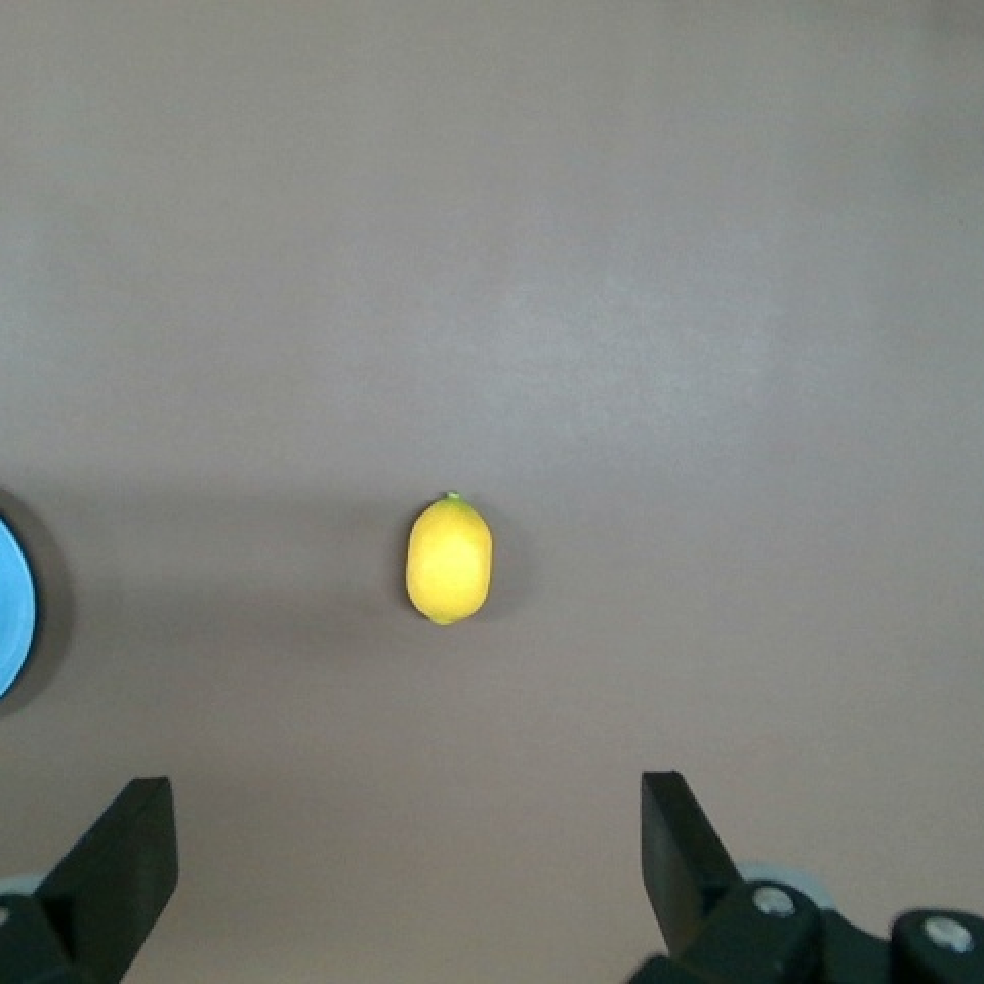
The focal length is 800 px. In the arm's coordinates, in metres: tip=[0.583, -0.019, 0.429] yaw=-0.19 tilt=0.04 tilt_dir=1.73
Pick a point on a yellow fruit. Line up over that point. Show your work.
Yellow fruit: at (449, 548)
Going straight down, the gripper lands at: (448, 538)
Gap right in the picture ≈ 0.001 m
Gap up in the picture ≈ -0.007 m
Picture right, in the arm's axes = (cos(yaw), sin(yaw)) = (cos(-0.19), sin(-0.19)) = (0.982, -0.189)
Picture up, in the arm's axes = (-sin(yaw), cos(yaw)) = (0.189, 0.982)
Move = gap right × picture right + gap up × picture up = 0.001 × (0.982, -0.189) + (-0.007) × (0.189, 0.982) = (0.000, -0.007) m
Target = tip + move = (0.583, -0.019) + (0.000, -0.007) = (0.583, -0.026) m
Distance to move = √(0.000² + (-0.007)²) = 0.007 m
Already lined up (within 0.02 m)? 0.007 < 0.02, so yes
